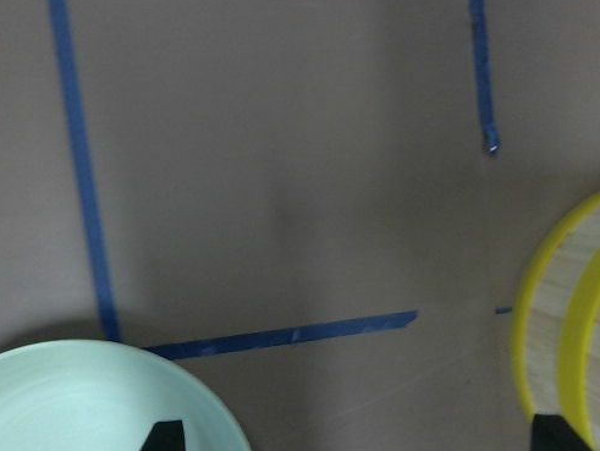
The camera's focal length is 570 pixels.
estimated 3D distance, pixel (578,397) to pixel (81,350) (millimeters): 267
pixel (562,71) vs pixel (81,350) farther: pixel (562,71)
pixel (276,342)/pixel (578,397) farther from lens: pixel (276,342)
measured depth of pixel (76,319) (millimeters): 333
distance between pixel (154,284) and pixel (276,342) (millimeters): 82
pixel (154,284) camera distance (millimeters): 337
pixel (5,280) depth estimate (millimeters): 326
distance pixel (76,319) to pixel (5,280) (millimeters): 45
